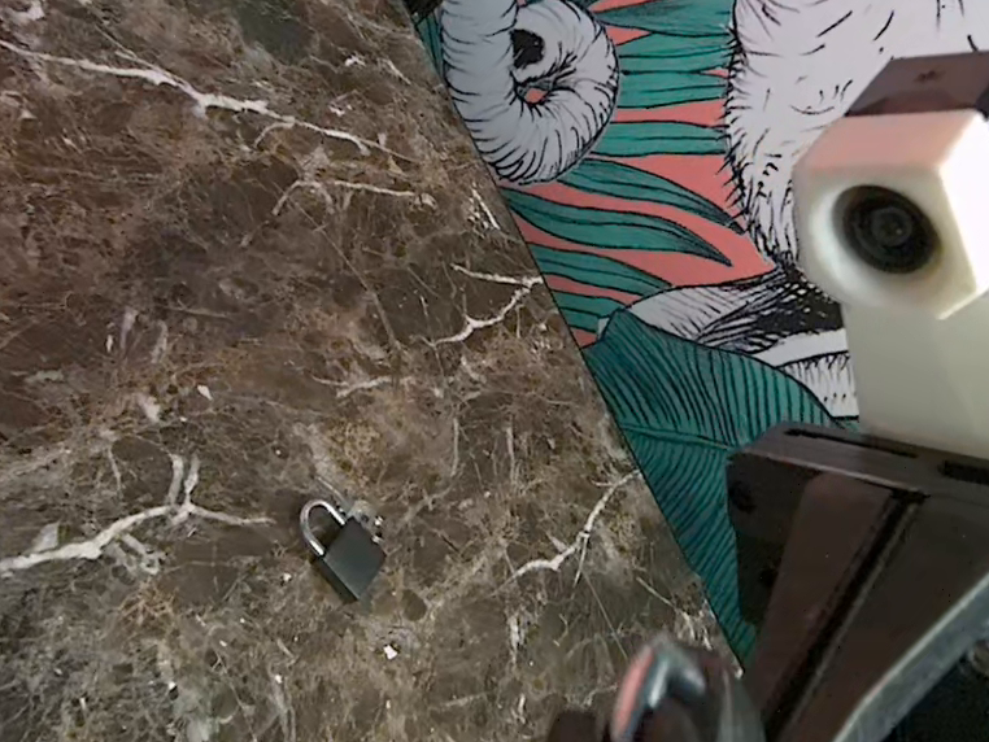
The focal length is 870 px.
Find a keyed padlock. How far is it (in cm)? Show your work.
Pixel: (343, 538)
Opposite edges: (305, 504), (374, 581)
Size in pixels = sqrt((374 - 305)^2 + (581 - 504)^2) = 103 px
Actual size: about 5.2 cm
Distance = focal length * actual size / size in pixels = 870 * 5.2 / 103 = 43.9 cm
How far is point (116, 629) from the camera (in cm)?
35.6
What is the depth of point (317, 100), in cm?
64.1
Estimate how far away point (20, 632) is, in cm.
32.9
